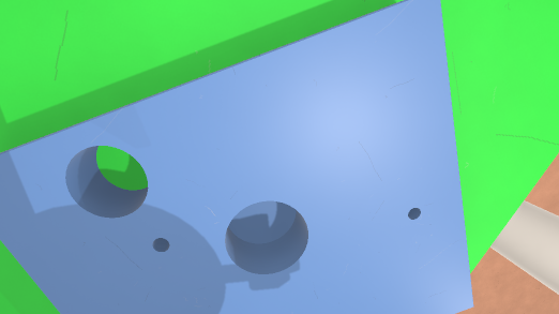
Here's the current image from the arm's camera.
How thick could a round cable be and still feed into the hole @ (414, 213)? 7 mm
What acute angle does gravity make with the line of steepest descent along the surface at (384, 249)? 90 deg
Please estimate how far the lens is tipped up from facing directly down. 19 deg
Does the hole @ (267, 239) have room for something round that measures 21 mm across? Yes
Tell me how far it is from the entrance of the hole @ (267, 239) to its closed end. 30 mm
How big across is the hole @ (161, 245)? 8 mm
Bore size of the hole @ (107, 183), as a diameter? 34 mm
